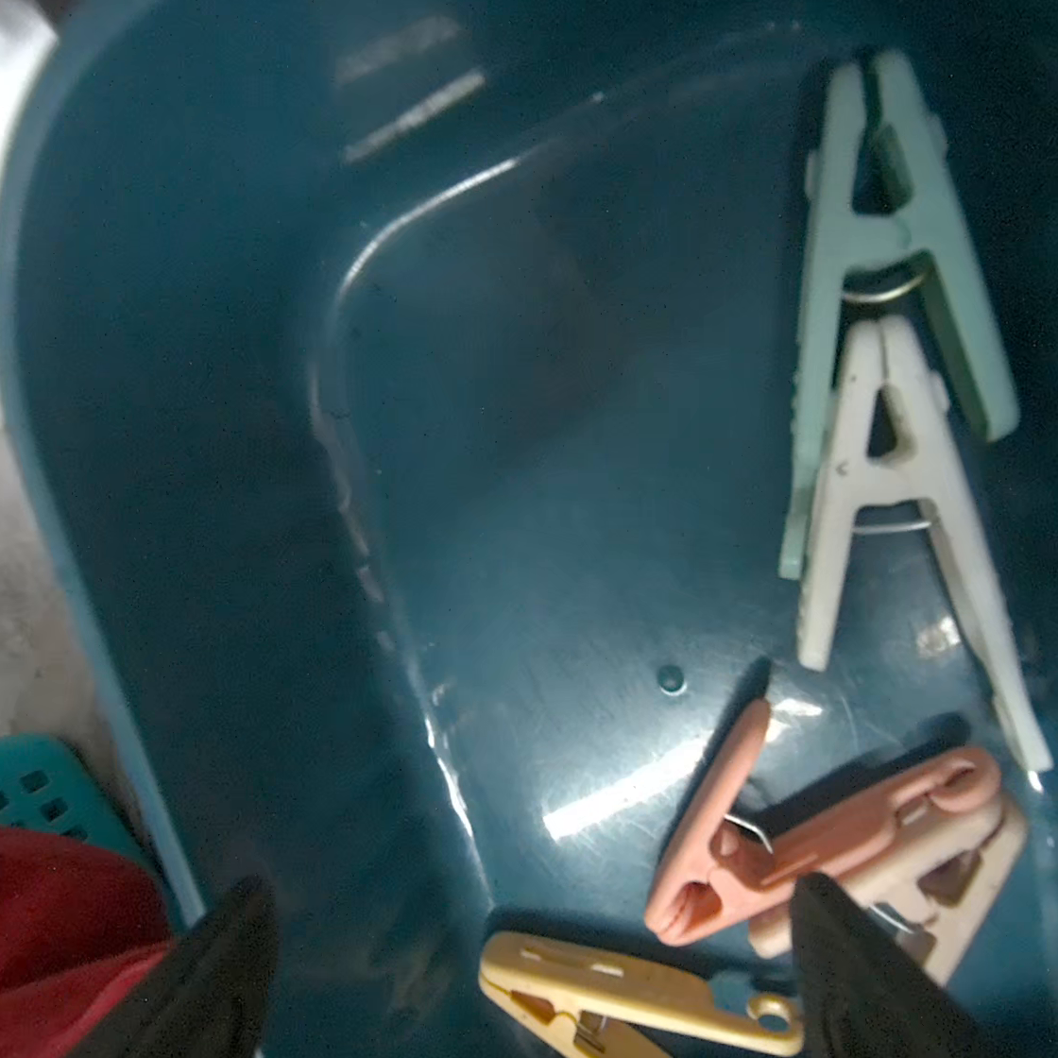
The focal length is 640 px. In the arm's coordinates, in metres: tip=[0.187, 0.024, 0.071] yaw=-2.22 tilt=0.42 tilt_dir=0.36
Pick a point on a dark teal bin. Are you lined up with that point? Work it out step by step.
Dark teal bin: at (230, 477)
Where the gripper would land: (627, 722)
Offset right in the image ≈ -0.078 m
Offset up in the image ≈ 0.052 m
Image right, in the arm's axes = (cos(yaw), sin(yaw)) = (cos(-2.22), sin(-2.22)) = (-0.605, -0.797)
Image up, in the arm's axes = (-sin(yaw), cos(yaw)) = (0.797, -0.605)
Move = offset right × image right + offset up × image up = -0.078 × (-0.605, -0.797) + 0.052 × (0.797, -0.605) = (0.089, 0.031) m
Target = tip + move = (0.187, 0.024) + (0.089, 0.031) = (0.276, 0.055) m
Distance to move = √(0.089² + 0.031²) = 0.094 m
Lined up (within 0.02 m)? 0.094 ≥ 0.02, so no
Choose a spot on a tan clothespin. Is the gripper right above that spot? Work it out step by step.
Tan clothespin: at (622, 1006)
Where the gripper would land: (627, 722)
Offset right in the image ≈ 0.003 m
Offset up in the image ≈ -0.064 m
Image right, in the arm's axes = (cos(yaw), sin(yaw)) = (cos(-2.22), sin(-2.22)) = (-0.605, -0.797)
Image up, in the arm's axes = (-sin(yaw), cos(yaw)) = (0.797, -0.605)
Move = offset right × image right + offset up × image up = 0.003 × (-0.605, -0.797) + (-0.064) × (0.797, -0.605) = (-0.053, 0.036) m
Target = tip + move = (0.187, 0.024) + (-0.053, 0.036) = (0.134, 0.060) m
Distance to move = √((-0.053)² + 0.036²) = 0.064 m
Lined up (within 0.02 m)? 0.064 ≥ 0.02, so no
